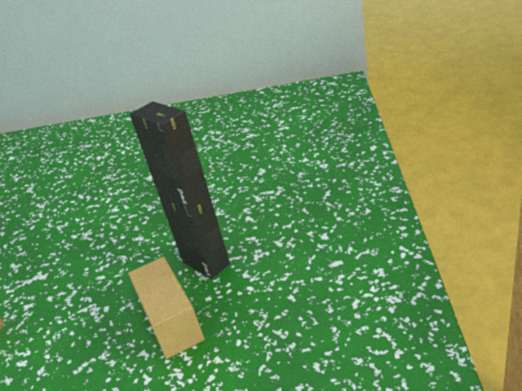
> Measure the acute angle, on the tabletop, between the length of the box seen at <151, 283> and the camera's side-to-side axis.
64°
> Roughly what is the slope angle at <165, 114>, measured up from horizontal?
0°
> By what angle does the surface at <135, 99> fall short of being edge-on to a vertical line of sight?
0°
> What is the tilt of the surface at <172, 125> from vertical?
0°
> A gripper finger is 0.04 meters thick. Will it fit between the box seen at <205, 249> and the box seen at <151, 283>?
no
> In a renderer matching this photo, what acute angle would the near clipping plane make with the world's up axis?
34°
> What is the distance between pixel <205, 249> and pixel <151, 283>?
0.06 meters
